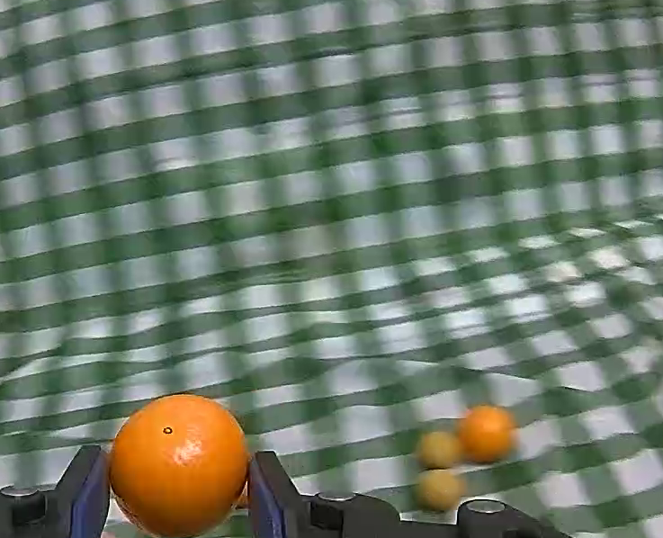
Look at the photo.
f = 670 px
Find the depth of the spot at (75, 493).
4.1 in
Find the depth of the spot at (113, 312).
27.5 in
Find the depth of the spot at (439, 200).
28.5 in
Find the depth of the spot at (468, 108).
28.1 in
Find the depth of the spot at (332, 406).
20.8 in
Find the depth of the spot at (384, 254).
28.5 in
